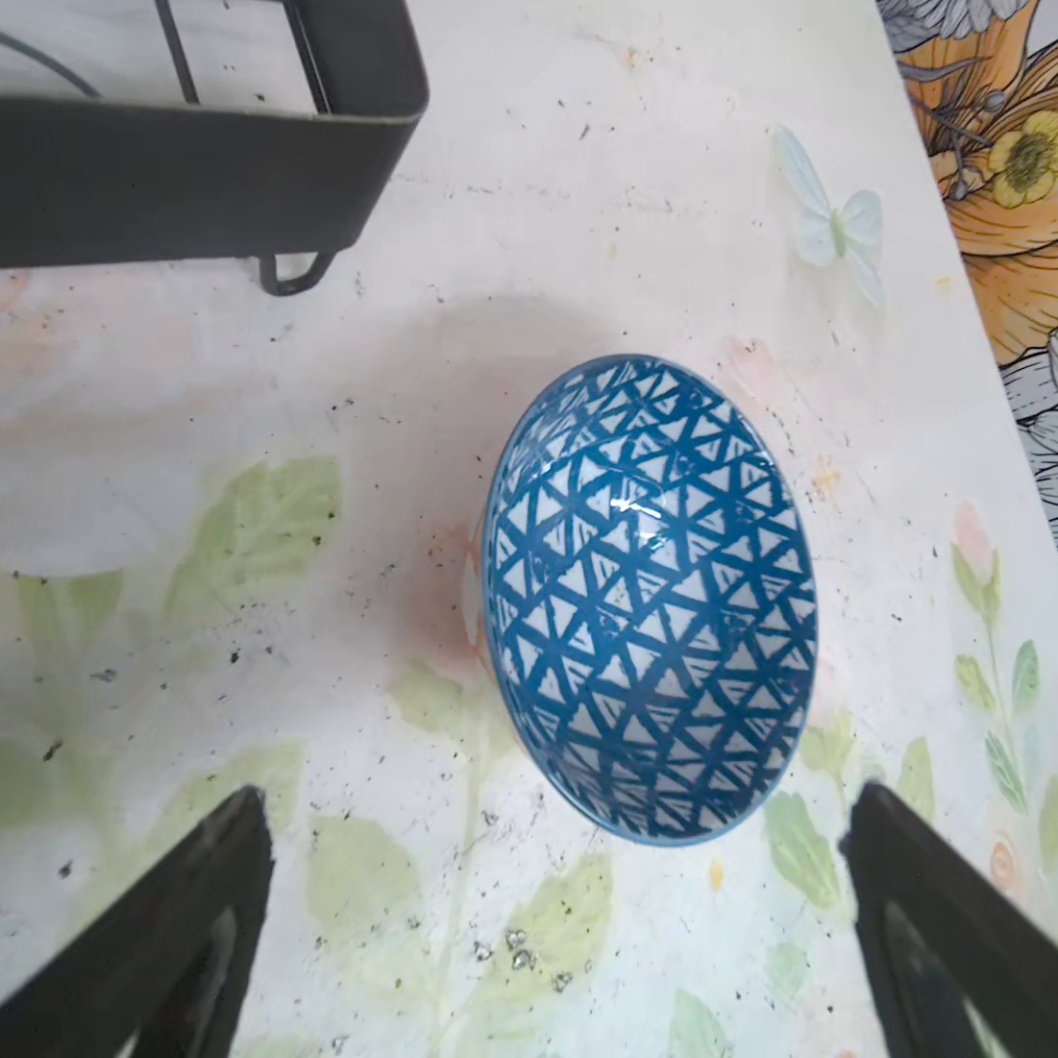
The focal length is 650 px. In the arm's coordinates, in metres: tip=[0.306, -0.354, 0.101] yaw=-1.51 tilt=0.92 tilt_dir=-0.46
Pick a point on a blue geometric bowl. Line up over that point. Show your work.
Blue geometric bowl: pixel (647, 559)
Where the gripper would land: (370, 761)
Error right in the picture ≈ 0.083 m
Error up in the picture ≈ 0.055 m
Picture right, in the arm's axes = (cos(yaw), sin(yaw)) = (cos(-1.51), sin(-1.51)) = (0.061, -0.998)
Picture up, in the arm's axes = (-sin(yaw), cos(yaw)) = (0.998, 0.061)
Move = error right · picture right + error up · picture up = 0.083 · (0.061, -0.998) + 0.055 · (0.998, 0.061) = (0.060, -0.079) m
Goal = tip + move = (0.306, -0.354) + (0.060, -0.079) = (0.366, -0.433) m
Distance to move = √(0.060² + (-0.079)²) = 0.099 m
Lined up before moving (within 0.02 m)? 0.099 ≥ 0.02, so no
